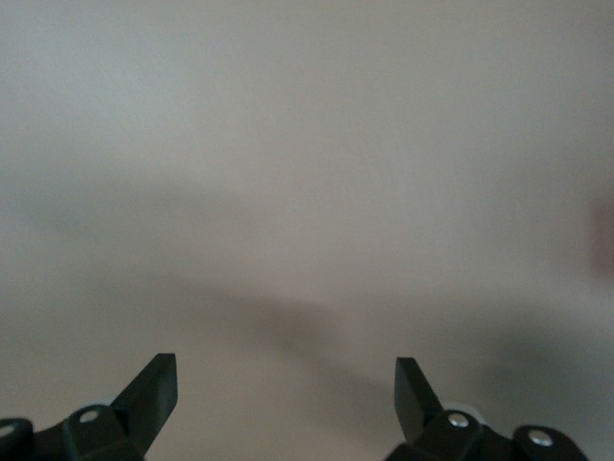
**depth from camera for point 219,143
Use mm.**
Approximately 231 millimeters.

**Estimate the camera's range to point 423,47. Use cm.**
Point 423,47 sits about 22.5 centimeters away.

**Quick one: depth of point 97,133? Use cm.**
23.1 centimeters, roughly.

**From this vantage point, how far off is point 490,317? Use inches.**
Roughly 9.4 inches from the viewpoint.

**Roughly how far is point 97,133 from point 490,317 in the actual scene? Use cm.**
Straight line: 27.7 centimeters.

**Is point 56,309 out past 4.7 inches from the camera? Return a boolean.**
true

